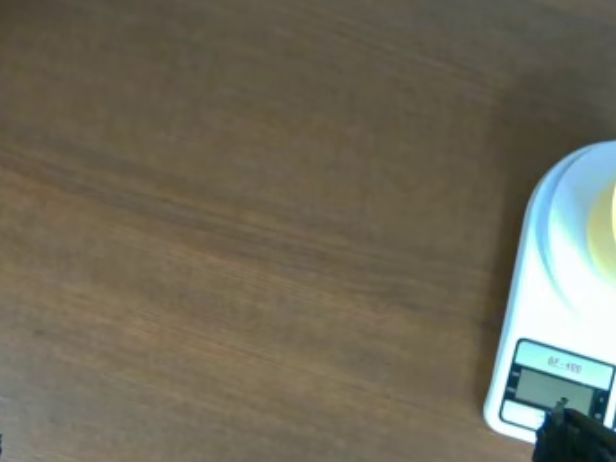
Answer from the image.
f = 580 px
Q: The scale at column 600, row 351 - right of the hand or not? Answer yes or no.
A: Yes
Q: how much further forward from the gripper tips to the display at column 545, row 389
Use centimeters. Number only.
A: 22.0
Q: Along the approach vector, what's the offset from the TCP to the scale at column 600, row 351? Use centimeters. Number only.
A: 23.5
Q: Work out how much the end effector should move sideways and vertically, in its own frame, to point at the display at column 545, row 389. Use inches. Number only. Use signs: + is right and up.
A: [6.8, -7.3]
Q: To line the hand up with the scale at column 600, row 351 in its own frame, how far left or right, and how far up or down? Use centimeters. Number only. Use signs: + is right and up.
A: [21.2, -16.6]
